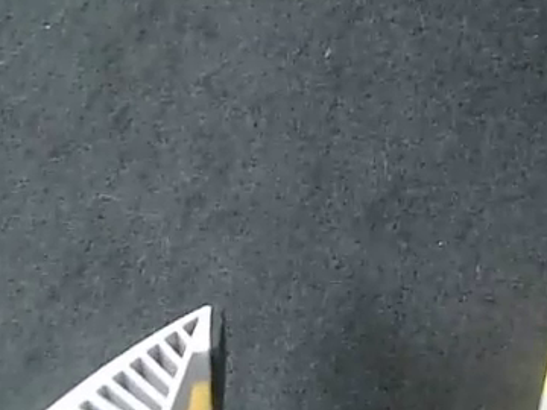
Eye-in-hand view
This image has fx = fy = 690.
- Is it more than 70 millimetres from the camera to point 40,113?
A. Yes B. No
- A
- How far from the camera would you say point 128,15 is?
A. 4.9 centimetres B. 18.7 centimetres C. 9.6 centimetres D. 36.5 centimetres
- B
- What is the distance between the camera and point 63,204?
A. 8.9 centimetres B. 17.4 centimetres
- B
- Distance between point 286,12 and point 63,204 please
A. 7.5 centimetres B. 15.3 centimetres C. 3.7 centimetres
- A
